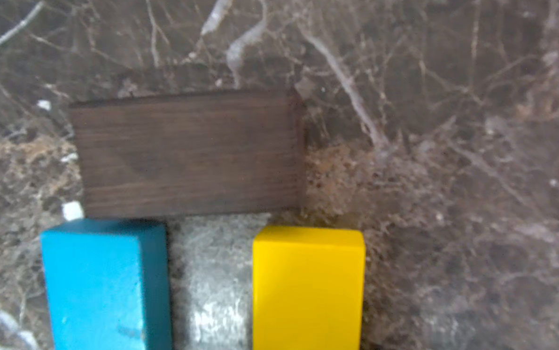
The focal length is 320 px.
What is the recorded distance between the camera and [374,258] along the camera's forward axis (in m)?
0.09

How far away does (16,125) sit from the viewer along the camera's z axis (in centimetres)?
11.0

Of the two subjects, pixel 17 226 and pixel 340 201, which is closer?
pixel 340 201

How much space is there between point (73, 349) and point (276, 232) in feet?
0.23

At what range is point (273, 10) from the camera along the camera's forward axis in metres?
0.09

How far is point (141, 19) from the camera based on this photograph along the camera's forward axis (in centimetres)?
9.8

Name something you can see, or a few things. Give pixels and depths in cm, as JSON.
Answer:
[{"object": "yellow block", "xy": [309, 303], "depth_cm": 8.2}]

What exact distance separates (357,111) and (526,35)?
4.8 cm

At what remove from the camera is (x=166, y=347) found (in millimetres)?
106

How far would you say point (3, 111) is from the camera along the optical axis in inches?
4.32

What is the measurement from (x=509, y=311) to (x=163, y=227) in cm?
11.0

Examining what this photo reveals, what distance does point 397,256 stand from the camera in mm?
93

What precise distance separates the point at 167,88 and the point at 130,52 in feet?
0.05

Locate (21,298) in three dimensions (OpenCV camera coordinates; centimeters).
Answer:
(-9.0, 4.1, 11.8)

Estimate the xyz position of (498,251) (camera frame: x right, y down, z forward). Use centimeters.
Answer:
(6.6, 2.1, 8.7)

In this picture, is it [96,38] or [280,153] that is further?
[96,38]

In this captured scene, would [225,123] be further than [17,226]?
No

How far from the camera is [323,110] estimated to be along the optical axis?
0.302 feet
